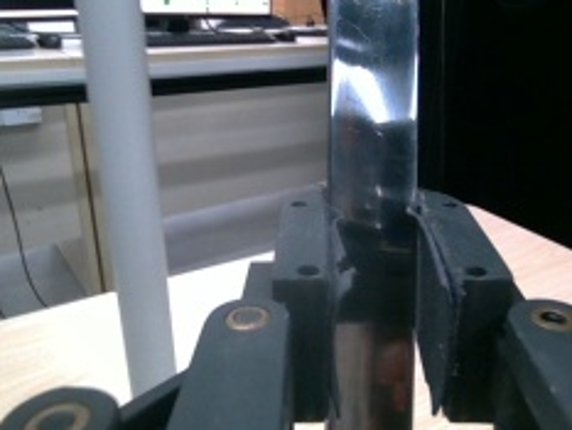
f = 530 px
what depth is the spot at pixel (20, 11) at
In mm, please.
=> 1486 mm
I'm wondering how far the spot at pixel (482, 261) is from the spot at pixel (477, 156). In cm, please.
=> 155.4 cm
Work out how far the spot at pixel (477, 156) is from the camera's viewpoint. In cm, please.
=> 152.7 cm
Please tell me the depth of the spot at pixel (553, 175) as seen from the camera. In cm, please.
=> 132.0 cm
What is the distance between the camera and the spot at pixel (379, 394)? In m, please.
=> 0.098 m
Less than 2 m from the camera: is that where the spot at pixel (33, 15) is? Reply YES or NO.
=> YES
